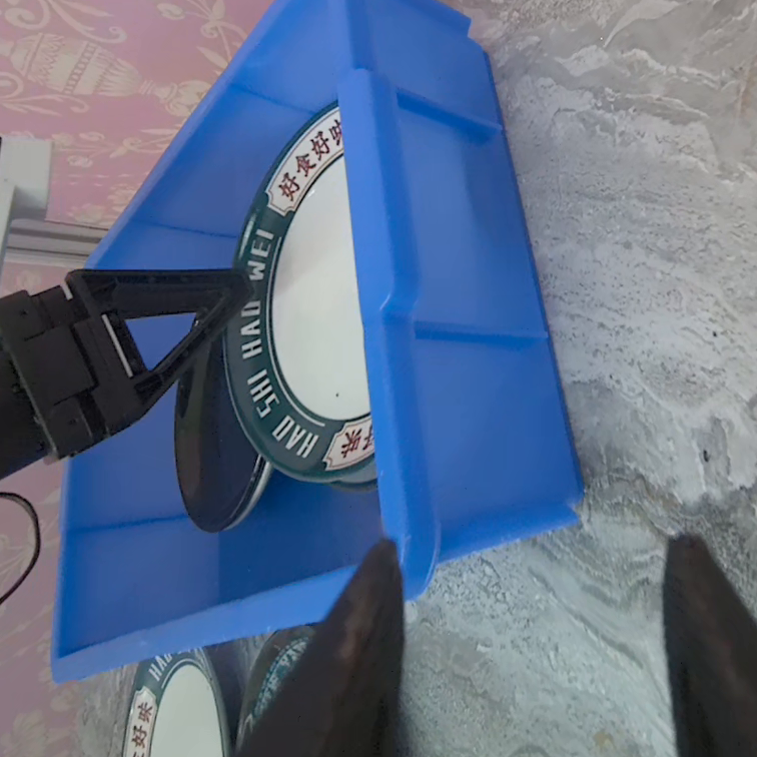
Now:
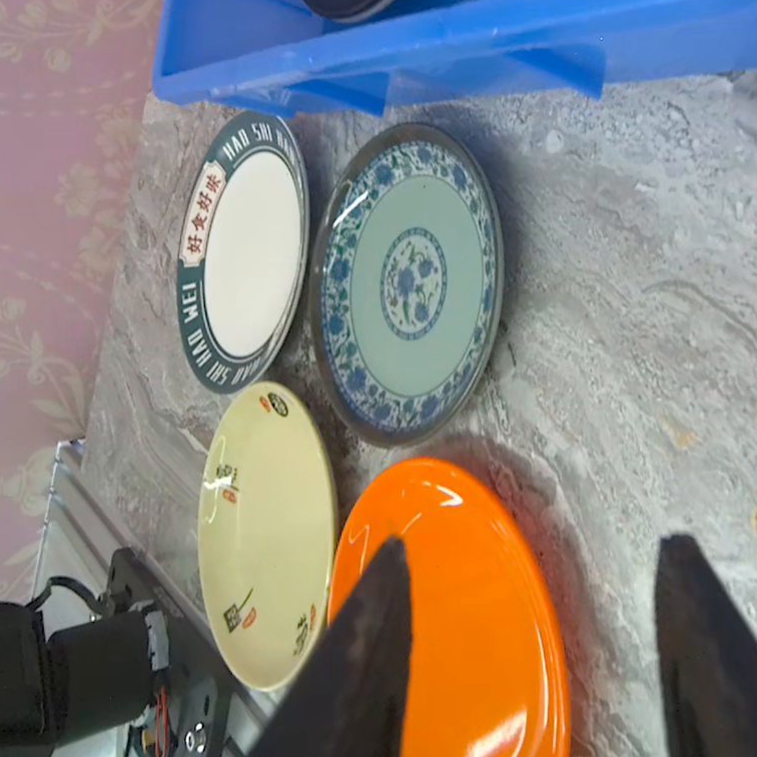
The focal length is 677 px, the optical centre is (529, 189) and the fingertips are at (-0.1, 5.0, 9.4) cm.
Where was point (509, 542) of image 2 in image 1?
out of view
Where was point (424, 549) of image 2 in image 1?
out of view
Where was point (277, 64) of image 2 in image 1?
[137, 652]
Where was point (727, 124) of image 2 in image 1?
[524, 573]
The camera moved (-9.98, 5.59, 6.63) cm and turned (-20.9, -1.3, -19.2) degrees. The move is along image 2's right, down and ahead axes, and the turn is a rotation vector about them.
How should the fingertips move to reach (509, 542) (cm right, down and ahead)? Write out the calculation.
Match in image 1: out of view, so can't triangulate
Depth by eye ≈ 27.0 cm
Right of the camera ≈ -0.8 cm
Down from the camera ≈ 13.2 cm
Offset = (right, down, depth) − fingertips = (-0.8, 13.2, 27.0) − (-0.1, 5.0, 9.4) = (-0.7, 8.2, 17.6) cm
Between the fingers? no
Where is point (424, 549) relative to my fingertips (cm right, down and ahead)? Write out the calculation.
Match in image 1: out of view, so can't triangulate
Depth by eye ≈ 31.2 cm
Right of the camera ≈ -4.9 cm
Down from the camera ≈ 15.5 cm
Offset = (right, down, depth) − fingertips = (-4.9, 15.5, 31.2) − (-0.1, 5.0, 9.4) = (-4.8, 10.5, 21.8) cm
Between the fingers? no
